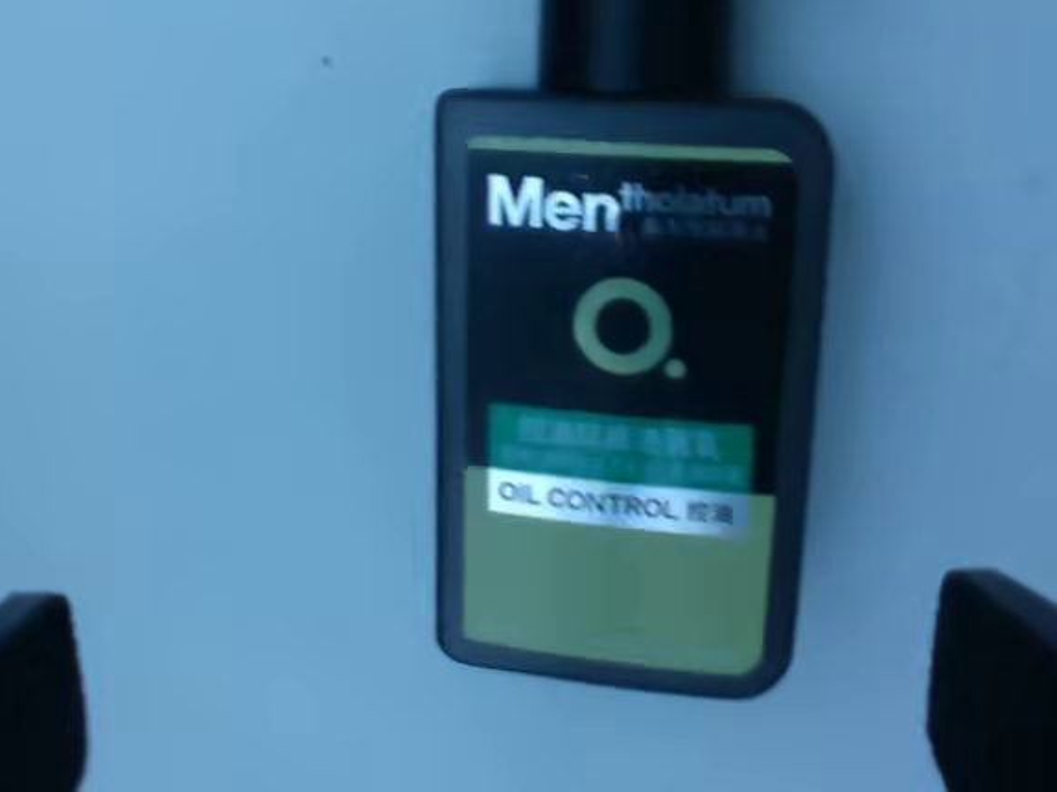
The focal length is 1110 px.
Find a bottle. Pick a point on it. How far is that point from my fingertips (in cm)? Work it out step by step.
Where the fingertips would meet: at (507, 643), depth ≈ 12.0 cm
Bottle: at (627, 387), depth ≈ 17.6 cm
Ahead = object depth - fingertip depth = 17.6 - 12.0 = 5.6 cm
Right of the fingertips ≈ 2.1 cm
Down from the fingertips ≈ -2.6 cm
Distance = √(ahead² + right² + down²) = √(5.6² + 2.1² + (-2.6)²) = 6.5 cm
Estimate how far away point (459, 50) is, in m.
0.205
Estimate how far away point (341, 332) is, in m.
0.225
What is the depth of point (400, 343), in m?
0.224
